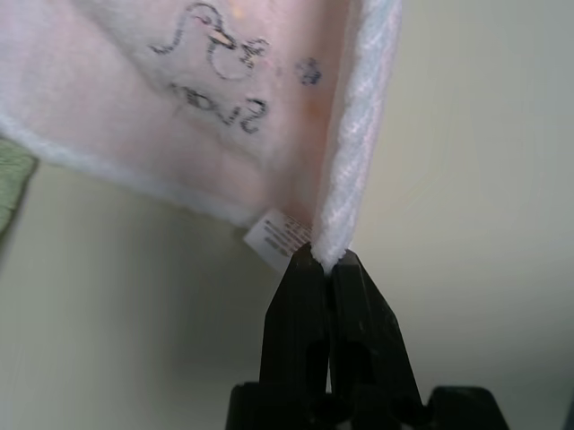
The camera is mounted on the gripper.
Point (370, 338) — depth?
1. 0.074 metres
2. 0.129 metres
1
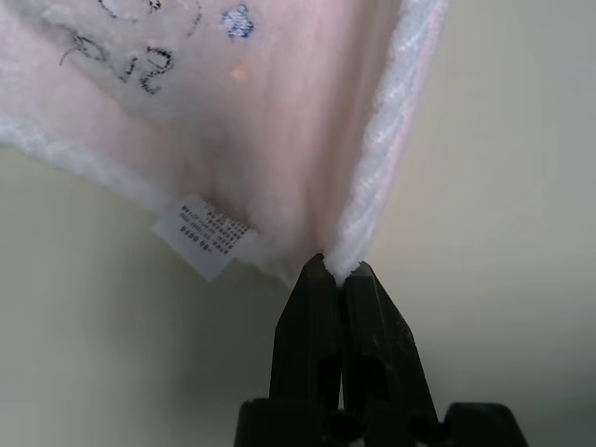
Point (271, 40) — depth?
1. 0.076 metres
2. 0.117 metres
2
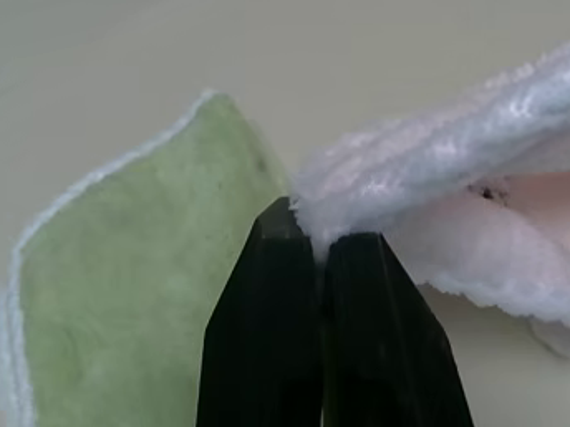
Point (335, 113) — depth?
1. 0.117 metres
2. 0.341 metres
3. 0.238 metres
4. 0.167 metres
2
